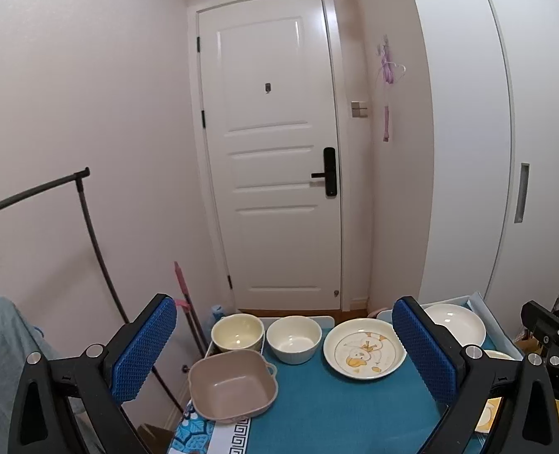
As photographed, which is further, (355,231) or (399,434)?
(355,231)

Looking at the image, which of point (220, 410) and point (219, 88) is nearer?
point (220, 410)

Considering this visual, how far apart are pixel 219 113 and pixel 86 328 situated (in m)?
1.20

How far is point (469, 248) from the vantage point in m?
0.58

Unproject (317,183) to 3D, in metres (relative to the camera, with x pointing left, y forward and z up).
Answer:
(-0.204, 1.346, 0.232)

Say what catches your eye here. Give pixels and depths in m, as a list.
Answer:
- cream bowl (238,331): 0.585 m
- square beige bowl (232,385): 0.451 m
- teal cloth (327,426): 0.361 m
- white door (277,156): 1.322 m
- white bowl (294,339): 0.561 m
- plain white plate (458,324): 0.496 m

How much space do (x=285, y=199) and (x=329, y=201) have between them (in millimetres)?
242

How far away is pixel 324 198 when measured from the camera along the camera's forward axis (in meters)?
1.37

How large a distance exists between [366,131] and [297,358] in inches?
44.22

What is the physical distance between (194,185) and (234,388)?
1127mm

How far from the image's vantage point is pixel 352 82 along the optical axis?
1.12 metres

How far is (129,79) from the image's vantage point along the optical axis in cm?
75.3

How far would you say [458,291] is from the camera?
64.3 cm

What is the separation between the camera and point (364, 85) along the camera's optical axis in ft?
3.65

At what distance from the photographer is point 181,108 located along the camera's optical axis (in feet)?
3.82

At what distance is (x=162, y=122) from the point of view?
102.5 centimetres

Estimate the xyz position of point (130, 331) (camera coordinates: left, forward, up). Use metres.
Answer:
(0.056, 0.078, -0.039)

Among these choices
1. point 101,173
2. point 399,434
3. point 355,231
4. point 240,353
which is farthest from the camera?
point 355,231
